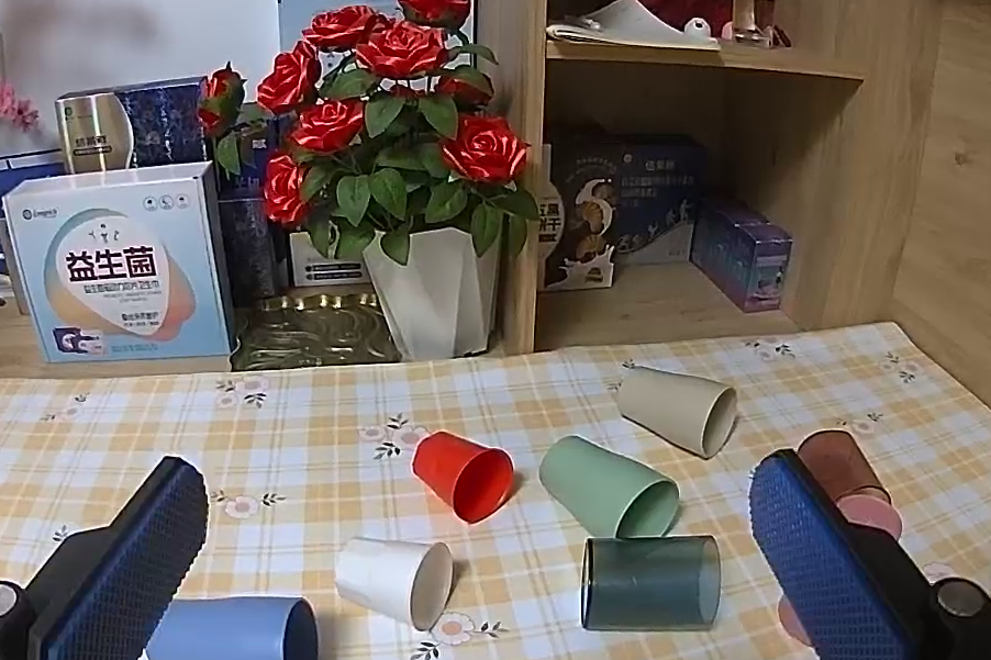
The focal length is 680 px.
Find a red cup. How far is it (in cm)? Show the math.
Location: (469, 473)
Edges: (431, 434), (501, 504)
Span in the image = √((501 − 431)² + (504 − 434)²) = 99 px
Actual span ≈ 8.3 cm
Depth = focal length × actual span ÷ span in the image = 680 × 8.3 ÷ 99 = 57.0 cm
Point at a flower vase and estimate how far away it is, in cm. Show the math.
Location: (438, 300)
Edges: (381, 305), (494, 283)
Span in the image = √((494 − 381)² + (305 − 283)²) = 115 px
Actual span ≈ 12.8 cm
Depth = focal length × actual span ÷ span in the image = 680 × 12.8 ÷ 115 = 75.7 cm
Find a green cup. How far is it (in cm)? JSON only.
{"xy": [603, 488], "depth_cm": 47.6}
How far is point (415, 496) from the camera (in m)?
0.546
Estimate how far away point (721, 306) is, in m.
0.921
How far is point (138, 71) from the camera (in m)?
0.897
